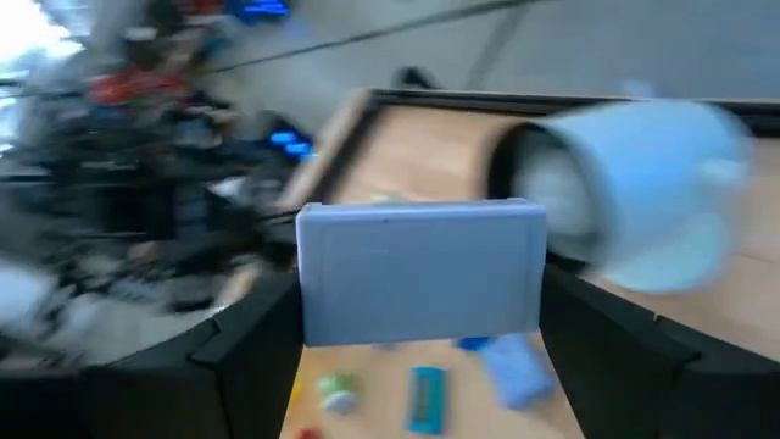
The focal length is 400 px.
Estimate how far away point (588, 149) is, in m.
0.222
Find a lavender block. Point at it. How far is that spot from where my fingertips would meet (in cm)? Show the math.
Where the fingertips would meet: pixel (426, 284), depth: about 10.9 cm
Lavender block: pixel (419, 271), depth: about 9.8 cm
Forward = object depth - fingertip depth = 9.8 - 10.9 = -1.1 cm
Right of the fingertips: about -0.3 cm
Down from the fingertips: about -0.5 cm
Straight-line distance = sqrt(forward^2 + right^2 + down^2) = sqrt((-1.1)^2 + (-0.3)^2 + (-0.5)^2) = 1.2 cm
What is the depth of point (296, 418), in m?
0.542
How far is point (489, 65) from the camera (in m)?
2.051
